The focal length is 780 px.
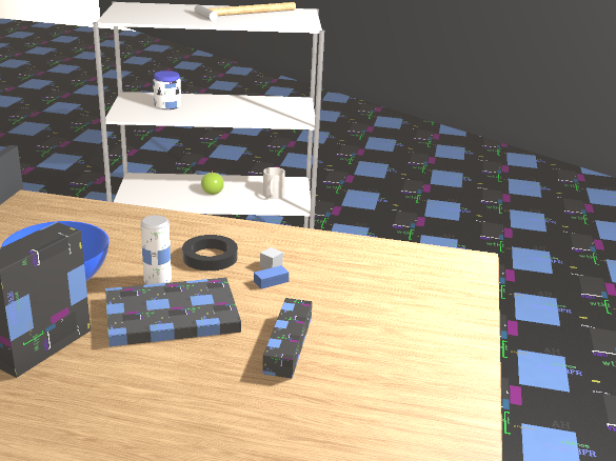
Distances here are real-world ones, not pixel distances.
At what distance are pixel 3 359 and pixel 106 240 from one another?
13.52 inches

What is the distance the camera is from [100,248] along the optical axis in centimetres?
154.6

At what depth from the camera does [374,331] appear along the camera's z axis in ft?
4.63

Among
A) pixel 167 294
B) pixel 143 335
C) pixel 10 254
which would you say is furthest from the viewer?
pixel 167 294

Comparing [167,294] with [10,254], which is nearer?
[10,254]

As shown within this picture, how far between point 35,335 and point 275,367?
0.39 meters

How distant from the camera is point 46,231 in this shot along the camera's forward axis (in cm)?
127.5

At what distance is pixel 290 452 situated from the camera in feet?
3.70

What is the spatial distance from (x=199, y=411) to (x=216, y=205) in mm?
1436

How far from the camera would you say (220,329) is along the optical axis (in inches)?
54.19

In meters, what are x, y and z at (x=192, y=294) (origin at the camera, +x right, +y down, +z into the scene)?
(-0.216, 0.119, 1.454)

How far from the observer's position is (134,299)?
4.686 ft

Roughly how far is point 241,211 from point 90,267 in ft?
3.72

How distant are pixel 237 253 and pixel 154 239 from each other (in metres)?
0.21

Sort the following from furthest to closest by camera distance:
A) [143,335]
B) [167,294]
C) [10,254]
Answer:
[167,294], [143,335], [10,254]

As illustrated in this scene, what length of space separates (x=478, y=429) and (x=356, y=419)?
186 millimetres

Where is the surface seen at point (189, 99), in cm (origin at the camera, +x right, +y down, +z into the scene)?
(-39.8, -43.9, 261.5)

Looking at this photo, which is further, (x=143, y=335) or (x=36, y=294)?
(x=143, y=335)

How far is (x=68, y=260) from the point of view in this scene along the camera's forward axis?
4.189ft

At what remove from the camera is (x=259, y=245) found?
5.522ft

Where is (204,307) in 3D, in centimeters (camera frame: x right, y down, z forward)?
(-18.7, 14.0, 141.4)

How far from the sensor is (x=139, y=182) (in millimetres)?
2720

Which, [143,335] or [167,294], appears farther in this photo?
[167,294]
